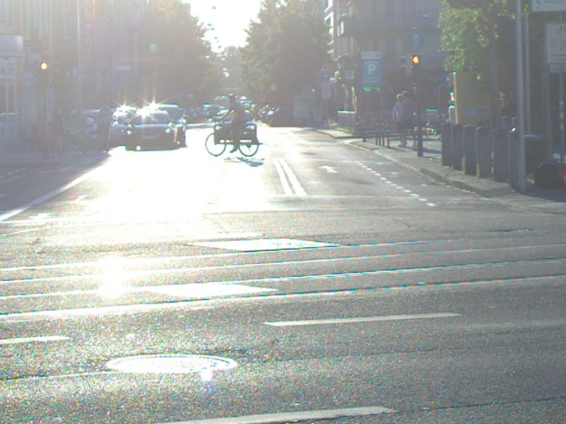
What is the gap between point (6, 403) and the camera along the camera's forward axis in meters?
11.5

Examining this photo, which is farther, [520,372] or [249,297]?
[249,297]

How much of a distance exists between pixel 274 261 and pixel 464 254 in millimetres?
1822

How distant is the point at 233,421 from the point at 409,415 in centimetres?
90

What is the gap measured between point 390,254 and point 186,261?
1988 millimetres

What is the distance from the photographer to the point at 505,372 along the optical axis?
12.8 meters

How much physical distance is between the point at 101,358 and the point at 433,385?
2.45 metres

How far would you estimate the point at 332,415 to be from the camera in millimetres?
11116

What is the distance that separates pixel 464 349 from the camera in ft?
45.7

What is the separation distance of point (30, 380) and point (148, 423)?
166 centimetres

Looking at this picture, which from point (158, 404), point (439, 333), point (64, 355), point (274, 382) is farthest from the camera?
point (439, 333)

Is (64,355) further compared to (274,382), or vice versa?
(64,355)

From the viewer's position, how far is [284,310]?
16.2 m

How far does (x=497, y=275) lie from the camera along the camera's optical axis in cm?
1919

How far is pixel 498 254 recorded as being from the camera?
2148 cm

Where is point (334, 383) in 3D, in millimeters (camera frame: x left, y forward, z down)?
(-276, 12164, 925)

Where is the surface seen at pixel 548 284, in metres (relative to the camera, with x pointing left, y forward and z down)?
(-2.13, 18.17, 0.58)

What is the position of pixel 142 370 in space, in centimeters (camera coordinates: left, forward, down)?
(82, 1307, 92)

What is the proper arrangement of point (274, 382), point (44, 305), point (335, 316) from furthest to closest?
point (44, 305) > point (335, 316) > point (274, 382)

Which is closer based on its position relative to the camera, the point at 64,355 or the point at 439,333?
the point at 64,355

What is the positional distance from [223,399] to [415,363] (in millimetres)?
1895

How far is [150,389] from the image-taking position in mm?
11972

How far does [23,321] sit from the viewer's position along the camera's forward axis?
15788mm
